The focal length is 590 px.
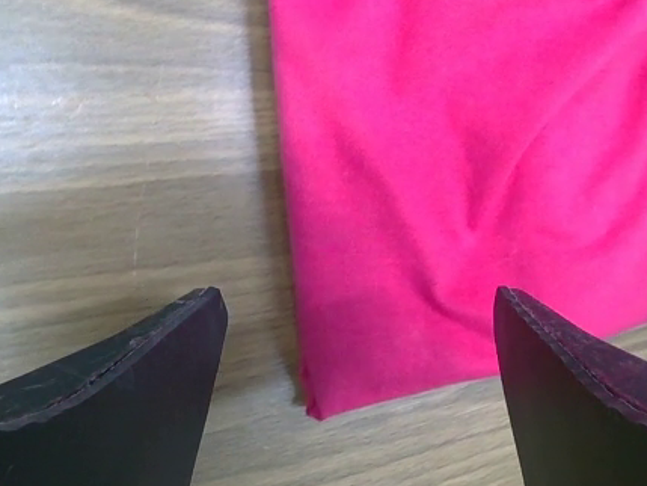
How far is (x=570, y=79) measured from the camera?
7.66 inches

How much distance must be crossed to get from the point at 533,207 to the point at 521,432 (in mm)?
96

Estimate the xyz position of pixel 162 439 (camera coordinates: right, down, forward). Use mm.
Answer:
(-30, 37, 113)

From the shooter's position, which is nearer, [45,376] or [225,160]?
[45,376]

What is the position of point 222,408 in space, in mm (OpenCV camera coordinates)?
(-29, 49, 177)

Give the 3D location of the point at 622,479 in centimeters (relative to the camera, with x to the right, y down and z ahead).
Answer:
(3.8, 3.0, 7.1)

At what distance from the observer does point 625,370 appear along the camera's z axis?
86 millimetres

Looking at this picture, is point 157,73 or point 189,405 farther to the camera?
point 157,73

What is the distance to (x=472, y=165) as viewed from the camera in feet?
0.615

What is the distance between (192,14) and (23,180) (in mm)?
61

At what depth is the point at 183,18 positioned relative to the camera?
0.531 ft

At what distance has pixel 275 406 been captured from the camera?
183 mm

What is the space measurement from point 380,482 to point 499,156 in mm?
116

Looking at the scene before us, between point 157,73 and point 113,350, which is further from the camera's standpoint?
point 157,73

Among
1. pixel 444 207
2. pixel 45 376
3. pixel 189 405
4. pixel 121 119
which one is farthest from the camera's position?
pixel 444 207

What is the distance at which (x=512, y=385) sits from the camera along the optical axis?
0.132 m

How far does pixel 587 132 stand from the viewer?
206 millimetres

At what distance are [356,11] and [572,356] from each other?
12.2cm

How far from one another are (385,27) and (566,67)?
0.067 meters

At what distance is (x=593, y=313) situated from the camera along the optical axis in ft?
0.711

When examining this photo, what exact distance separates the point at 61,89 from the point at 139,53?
21mm

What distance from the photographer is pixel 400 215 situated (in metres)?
0.183

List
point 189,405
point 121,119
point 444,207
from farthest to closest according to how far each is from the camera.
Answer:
point 444,207 → point 121,119 → point 189,405
